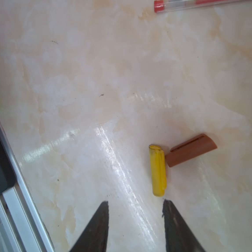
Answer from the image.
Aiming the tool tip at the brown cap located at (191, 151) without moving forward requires 49 mm right and 12 mm up.
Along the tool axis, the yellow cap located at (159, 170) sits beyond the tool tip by 37 mm.
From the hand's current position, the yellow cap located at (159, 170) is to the right.
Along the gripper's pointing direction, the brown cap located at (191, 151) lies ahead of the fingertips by 40 mm.
